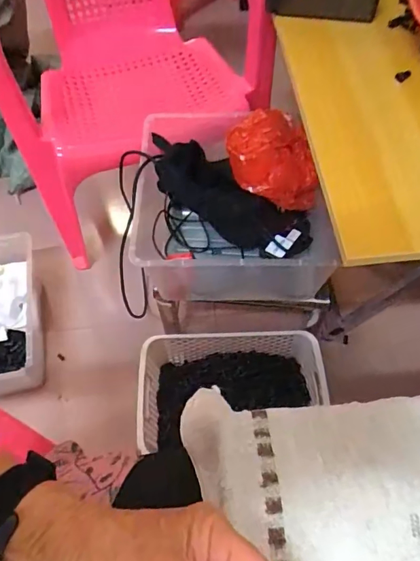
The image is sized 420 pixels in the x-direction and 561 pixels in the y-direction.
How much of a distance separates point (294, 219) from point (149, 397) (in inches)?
15.92

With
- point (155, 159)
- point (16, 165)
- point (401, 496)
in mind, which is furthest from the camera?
point (16, 165)

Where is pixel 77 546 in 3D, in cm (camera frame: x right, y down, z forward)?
(-6.7, 13.5, 22.5)

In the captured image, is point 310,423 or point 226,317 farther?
point 226,317

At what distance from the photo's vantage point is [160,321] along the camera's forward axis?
898 mm

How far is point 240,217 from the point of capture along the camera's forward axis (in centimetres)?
80.2

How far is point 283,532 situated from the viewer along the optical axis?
0.289 meters

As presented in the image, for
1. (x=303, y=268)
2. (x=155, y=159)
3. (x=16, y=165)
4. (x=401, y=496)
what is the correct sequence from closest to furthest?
(x=401, y=496) → (x=303, y=268) → (x=155, y=159) → (x=16, y=165)

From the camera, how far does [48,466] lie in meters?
0.272

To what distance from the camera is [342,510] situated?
11.56 inches

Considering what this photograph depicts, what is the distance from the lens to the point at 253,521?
0.293m

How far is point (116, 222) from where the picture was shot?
1098 millimetres

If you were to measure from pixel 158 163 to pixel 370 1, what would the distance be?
354 mm

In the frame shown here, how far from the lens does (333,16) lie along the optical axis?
21.29 inches

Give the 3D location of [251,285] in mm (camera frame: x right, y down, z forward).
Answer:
(61, 8, 658)

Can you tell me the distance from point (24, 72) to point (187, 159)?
76.2cm

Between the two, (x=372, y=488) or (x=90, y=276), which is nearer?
(x=372, y=488)

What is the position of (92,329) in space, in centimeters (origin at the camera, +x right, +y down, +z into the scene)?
(-24.3, 10.1, 90.6)

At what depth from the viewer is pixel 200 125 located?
2.427 ft

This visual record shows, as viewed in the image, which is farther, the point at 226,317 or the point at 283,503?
the point at 226,317

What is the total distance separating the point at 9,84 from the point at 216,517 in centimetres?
68.7

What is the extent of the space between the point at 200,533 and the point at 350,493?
0.116 meters

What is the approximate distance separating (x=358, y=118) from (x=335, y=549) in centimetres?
56.5
